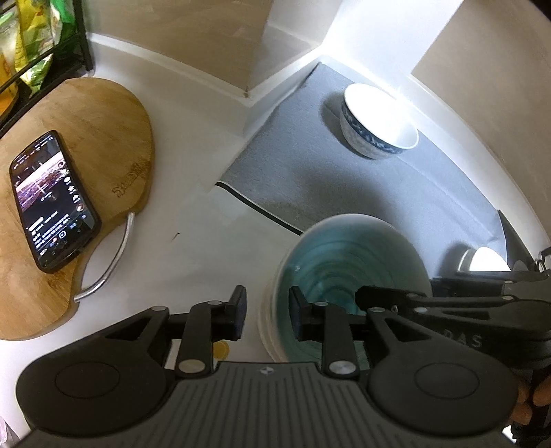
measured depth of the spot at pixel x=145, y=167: 22.3 cm
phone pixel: x=52, y=200
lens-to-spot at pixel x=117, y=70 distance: 26.7 cm
